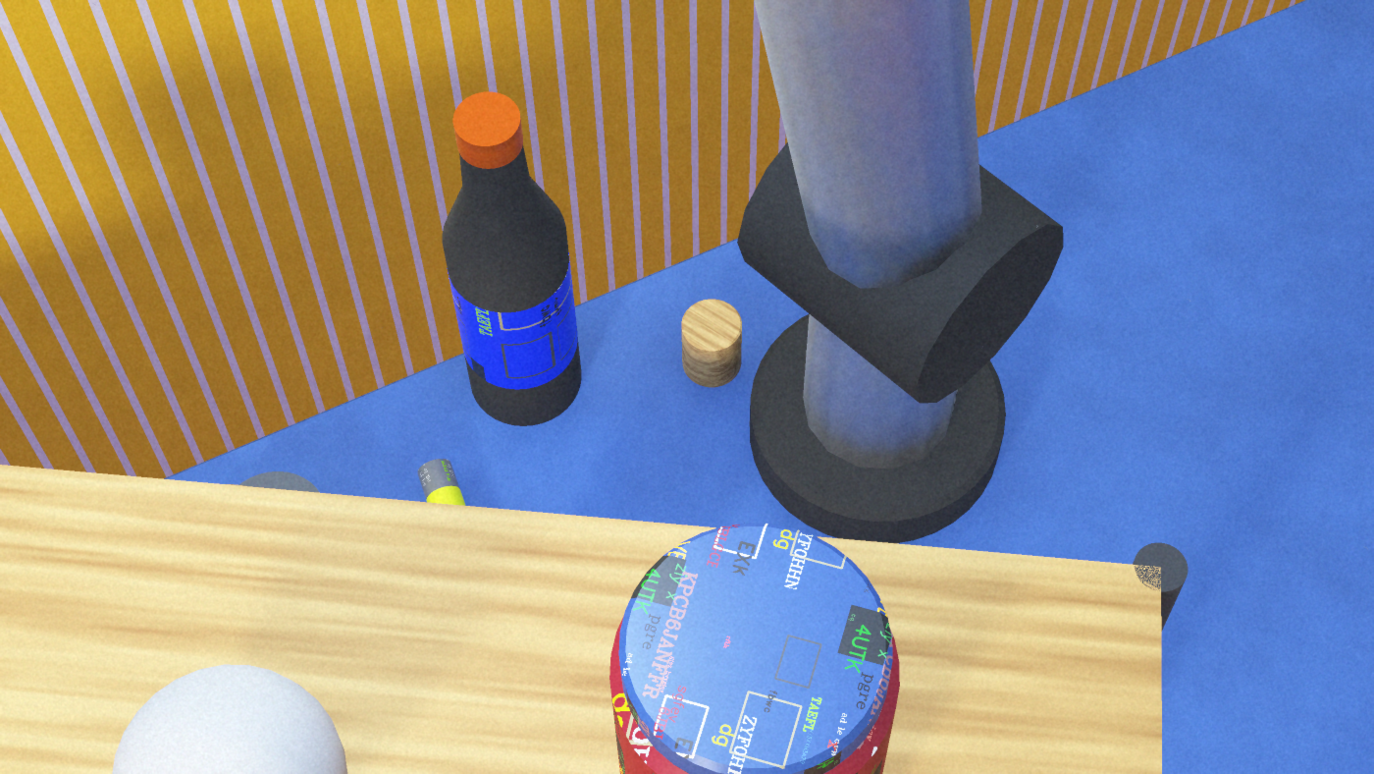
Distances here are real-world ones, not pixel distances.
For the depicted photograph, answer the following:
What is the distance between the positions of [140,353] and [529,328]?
67.7cm

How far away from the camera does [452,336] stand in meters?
1.833

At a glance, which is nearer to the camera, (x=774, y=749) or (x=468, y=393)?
(x=774, y=749)

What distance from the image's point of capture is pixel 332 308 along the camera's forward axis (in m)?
1.717

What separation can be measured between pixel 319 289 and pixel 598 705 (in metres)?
1.008

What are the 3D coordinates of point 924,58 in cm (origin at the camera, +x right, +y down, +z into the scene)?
(8.4, -11.6, 76.1)

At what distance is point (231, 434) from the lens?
1798 millimetres

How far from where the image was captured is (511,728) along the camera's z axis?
72.7 cm

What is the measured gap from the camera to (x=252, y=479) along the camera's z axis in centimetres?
110.9

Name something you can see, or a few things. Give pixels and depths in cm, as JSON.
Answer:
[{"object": "cylinder", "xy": [712, 343], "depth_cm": 112.2}]

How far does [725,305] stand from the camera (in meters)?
1.133

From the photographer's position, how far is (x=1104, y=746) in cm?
72.1

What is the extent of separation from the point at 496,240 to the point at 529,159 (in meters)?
0.678

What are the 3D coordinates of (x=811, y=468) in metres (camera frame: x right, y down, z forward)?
(0.063, 0.041, 1.091)

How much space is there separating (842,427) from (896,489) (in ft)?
0.151

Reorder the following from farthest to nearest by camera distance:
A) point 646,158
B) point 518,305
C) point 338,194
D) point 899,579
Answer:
point 646,158
point 338,194
point 518,305
point 899,579

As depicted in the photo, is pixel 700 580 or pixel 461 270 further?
pixel 461 270

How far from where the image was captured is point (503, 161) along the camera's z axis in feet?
3.163
